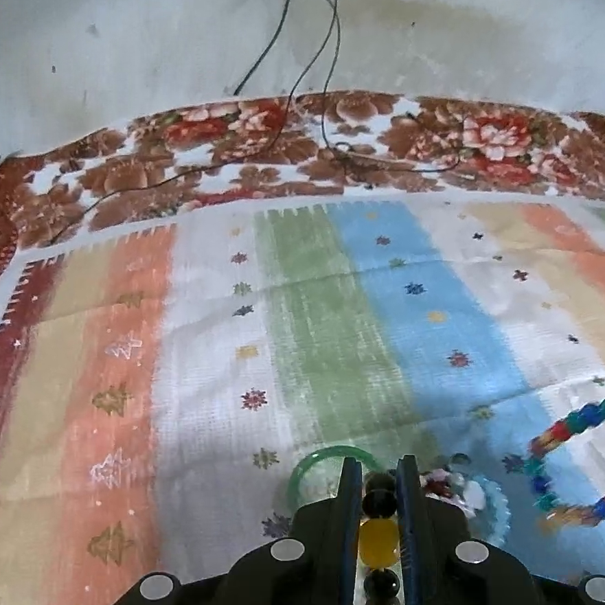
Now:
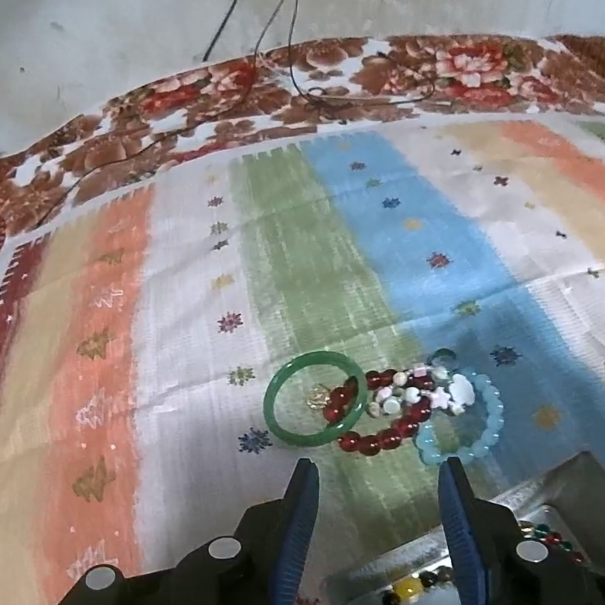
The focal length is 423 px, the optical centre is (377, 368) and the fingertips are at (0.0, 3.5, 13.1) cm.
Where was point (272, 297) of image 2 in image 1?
[298, 378]
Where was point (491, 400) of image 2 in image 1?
[499, 507]
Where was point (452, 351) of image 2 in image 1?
[467, 457]
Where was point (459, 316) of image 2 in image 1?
[474, 420]
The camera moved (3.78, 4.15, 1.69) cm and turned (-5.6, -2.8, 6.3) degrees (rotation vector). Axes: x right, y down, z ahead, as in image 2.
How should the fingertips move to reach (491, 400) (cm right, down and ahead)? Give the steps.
Match in image 1: (499, 507)
Lens distortion: too large to triangulate
Depth by eye ~ 28.2 cm
Right of the camera ~ 7.8 cm
Down from the camera ~ 2.2 cm
From the fingertips = (right, down, depth) - fingertips = (7.8, 2.2, 28.2) - (0.0, 3.5, 13.1) = (7.8, -1.3, 15.1) cm
If I closed now, would that point be between the fingertips? no
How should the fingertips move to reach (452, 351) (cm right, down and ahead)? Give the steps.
Match in image 1: (467, 457)
Lens distortion: small
With the camera's turn undone = (467, 457) rotated by (5.6, 2.8, -6.3) degrees = (494, 404)
Shift in y = 404 - 351 = 53 px
Pixels from centre = 404 - 368 = 36 px
Depth = (focal length * move down - pixels from centre * move ahead) / shift = (423 * 4.15 - 36 * 1.69) / 53 = (1755.45 - 60.84) / 53 = 1694.61 / 53 = 32.0 cm
Right of the camera = (x - centre x) * depth / focal length = (452 - 377) * 32.0 / 423 = 5.7 cm
Down from the camera = (y - centre y) * depth / focal length = (351 - 368) * 32.0 / 423 = -1.3 cm
From the fingertips = (right, down, depth) - fingertips = (5.7, -1.3, 32.0) - (0.0, 3.5, 13.1) = (5.7, -4.8, 18.9) cm
If I closed now, would that point be between the fingertips? no
